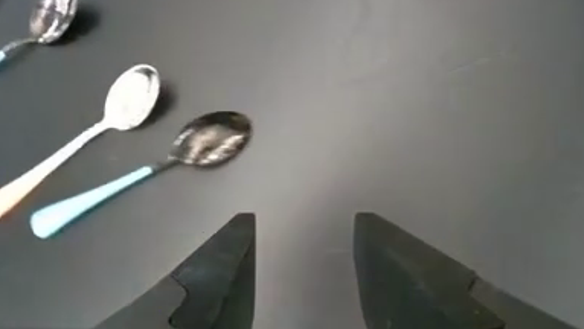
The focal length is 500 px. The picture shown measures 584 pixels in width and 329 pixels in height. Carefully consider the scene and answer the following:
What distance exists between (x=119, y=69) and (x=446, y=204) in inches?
9.71

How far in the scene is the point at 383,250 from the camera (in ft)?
0.287

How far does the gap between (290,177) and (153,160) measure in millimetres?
98

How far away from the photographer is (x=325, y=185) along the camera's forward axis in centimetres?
33.2

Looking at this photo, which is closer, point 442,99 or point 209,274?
point 209,274

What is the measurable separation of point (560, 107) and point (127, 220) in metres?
0.297

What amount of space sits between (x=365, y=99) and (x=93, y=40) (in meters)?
0.206

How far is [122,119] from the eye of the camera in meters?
0.339

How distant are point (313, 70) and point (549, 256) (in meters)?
0.190

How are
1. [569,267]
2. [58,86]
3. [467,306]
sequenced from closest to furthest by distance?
[467,306], [569,267], [58,86]

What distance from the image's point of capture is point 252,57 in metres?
0.347

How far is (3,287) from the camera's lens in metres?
0.340

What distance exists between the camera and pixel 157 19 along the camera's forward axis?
0.357 m

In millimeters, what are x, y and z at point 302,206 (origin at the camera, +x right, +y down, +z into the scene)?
(6, 27, 332)

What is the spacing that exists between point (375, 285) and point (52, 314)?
31.3cm

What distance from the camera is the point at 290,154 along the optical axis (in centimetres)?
33.6

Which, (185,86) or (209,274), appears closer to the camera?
(209,274)

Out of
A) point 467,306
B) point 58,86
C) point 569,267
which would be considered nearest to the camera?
point 467,306

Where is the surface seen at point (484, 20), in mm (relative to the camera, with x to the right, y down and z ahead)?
(129, -98, 338)

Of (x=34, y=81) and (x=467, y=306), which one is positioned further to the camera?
(x=34, y=81)

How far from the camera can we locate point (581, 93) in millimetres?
327

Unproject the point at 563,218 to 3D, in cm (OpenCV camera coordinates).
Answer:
(16.7, 3.3, 31.8)

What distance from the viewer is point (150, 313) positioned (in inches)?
2.43
